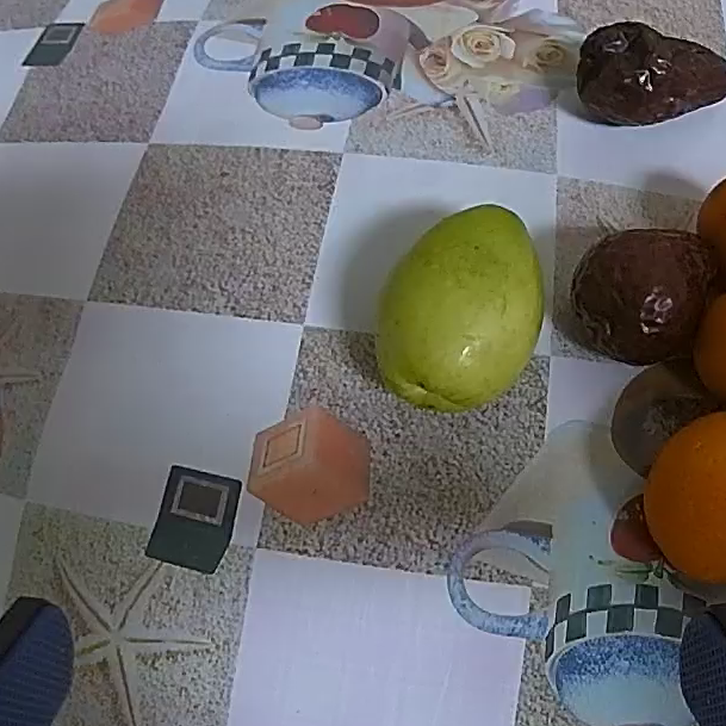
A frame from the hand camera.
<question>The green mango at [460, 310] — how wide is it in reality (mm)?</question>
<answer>Something like 38 mm.</answer>
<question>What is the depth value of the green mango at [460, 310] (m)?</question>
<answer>Somewhere near 0.158 m.</answer>
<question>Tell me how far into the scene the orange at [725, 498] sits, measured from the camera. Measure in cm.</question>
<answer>14.2 cm from the camera.</answer>
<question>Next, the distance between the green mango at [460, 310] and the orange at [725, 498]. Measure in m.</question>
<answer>approx 0.071 m</answer>
